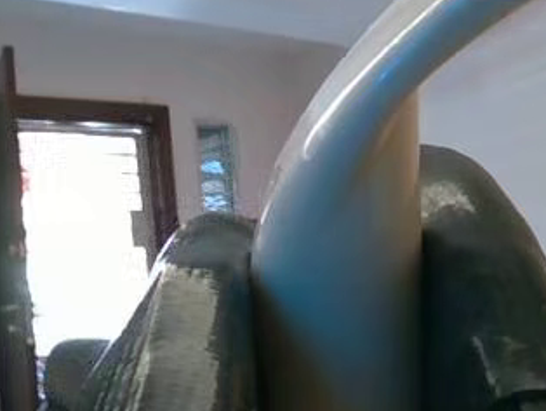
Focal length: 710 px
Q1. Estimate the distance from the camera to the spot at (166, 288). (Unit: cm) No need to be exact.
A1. Its depth is about 7 cm.

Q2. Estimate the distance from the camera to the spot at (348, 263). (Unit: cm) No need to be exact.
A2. Its depth is about 7 cm.

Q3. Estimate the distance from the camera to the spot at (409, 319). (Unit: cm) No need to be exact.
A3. Its depth is about 7 cm.

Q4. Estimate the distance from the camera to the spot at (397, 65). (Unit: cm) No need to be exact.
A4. Its depth is about 6 cm.

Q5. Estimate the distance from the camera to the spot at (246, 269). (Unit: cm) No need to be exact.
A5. Its depth is about 7 cm.

